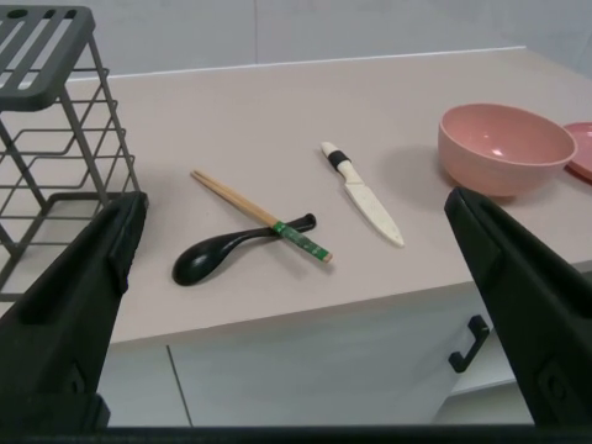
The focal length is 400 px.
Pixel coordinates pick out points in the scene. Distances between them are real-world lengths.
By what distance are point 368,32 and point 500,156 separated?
1.399 feet

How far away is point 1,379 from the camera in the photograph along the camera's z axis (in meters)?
0.064

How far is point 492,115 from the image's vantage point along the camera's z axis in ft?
1.803

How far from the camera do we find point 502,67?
0.866 metres

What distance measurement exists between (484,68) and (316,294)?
71.4 centimetres

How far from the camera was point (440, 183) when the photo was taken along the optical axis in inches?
20.65

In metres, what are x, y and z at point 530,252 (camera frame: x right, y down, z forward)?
(0.057, 0.007, 0.101)

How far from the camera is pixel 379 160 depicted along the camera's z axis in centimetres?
56.0

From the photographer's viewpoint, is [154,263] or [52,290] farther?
[154,263]

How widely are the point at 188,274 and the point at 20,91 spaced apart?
7.77 inches

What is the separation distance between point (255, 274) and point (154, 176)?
216 millimetres

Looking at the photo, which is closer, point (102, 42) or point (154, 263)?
point (154, 263)

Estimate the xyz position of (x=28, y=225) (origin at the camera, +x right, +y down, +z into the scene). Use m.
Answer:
(-0.297, 0.003, 0.427)

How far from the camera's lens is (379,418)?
63.7 cm

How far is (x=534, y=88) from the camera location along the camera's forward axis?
785 mm

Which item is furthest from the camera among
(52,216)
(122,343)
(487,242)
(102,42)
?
(102,42)

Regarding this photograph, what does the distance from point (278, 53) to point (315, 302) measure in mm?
606

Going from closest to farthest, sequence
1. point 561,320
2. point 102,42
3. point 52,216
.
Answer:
1. point 561,320
2. point 52,216
3. point 102,42

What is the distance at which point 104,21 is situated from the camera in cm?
68.0

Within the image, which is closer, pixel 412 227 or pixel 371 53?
pixel 412 227

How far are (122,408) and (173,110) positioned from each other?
451mm

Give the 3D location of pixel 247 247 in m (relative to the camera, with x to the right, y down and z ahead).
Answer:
(-0.052, 0.026, 0.419)

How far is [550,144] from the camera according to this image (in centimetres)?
50.8
